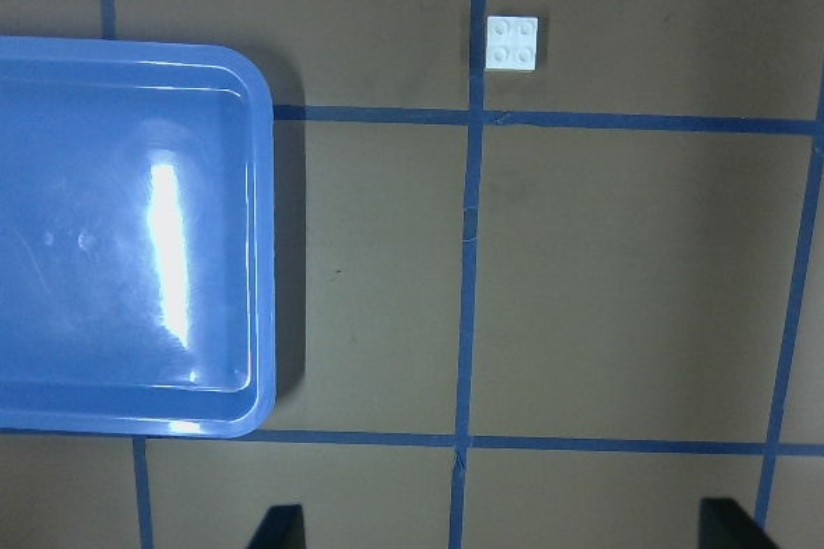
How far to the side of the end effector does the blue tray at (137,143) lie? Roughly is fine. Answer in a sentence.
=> The arm's lateral step to align the jaws with the blue tray at (137,143) is 0.23 meters left.
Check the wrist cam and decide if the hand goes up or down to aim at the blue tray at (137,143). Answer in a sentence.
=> Per the wrist feed, pointing the jaws at the blue tray at (137,143) needs a move up.
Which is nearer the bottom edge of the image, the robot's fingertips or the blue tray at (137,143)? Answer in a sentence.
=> The robot's fingertips are nearer the bottom of the image than the blue tray at (137,143).
